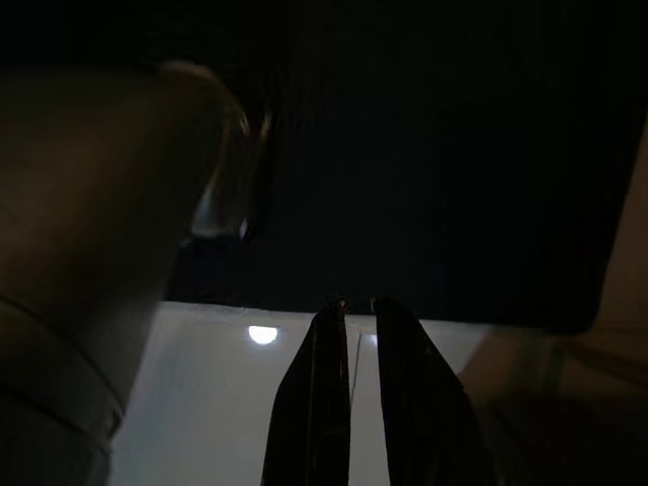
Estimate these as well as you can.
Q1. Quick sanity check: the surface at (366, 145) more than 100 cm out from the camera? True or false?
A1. False

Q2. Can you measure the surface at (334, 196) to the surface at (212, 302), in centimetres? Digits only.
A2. 24.0

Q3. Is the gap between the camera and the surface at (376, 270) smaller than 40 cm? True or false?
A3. False

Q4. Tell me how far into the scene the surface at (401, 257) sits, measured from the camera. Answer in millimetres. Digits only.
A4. 585

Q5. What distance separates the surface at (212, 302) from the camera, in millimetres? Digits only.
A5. 607

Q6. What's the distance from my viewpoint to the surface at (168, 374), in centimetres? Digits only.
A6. 63.3

